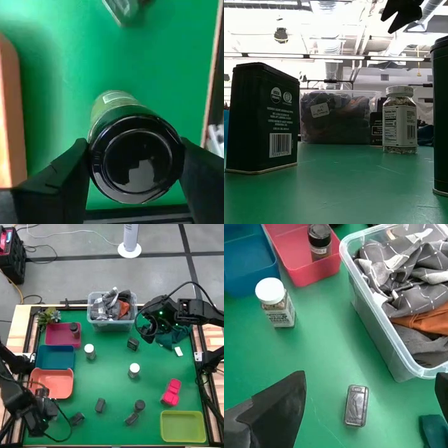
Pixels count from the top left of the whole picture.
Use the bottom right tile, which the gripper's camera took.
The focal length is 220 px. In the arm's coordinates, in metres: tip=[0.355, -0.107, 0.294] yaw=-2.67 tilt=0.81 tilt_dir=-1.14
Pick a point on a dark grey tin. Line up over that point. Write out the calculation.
Dark grey tin: at (356, 405)
Going straight down, the gripper lands at: (353, 422)
Error right in the image ≈ 0.004 m
Error up in the image ≈ 0.023 m
Image right, in the arm's axes = (cos(yaw), sin(yaw)) = (cos(-2.67), sin(-2.67)) = (-0.891, -0.454)
Image up, in the arm's axes = (-sin(yaw), cos(yaw)) = (0.454, -0.891)
Move = error right * image right + error up * image up = 0.004 * (-0.891, -0.454) + 0.023 * (0.454, -0.891) = (0.007, -0.022) m
Goal = tip + move = (0.355, -0.107) + (0.007, -0.022) = (0.362, -0.129) m
Distance to move = sqrt(0.007^2 + (-0.022)^2) = 0.023 m
Lined up before the move (within 0.02 m)? 0.023 >= 0.02, so no
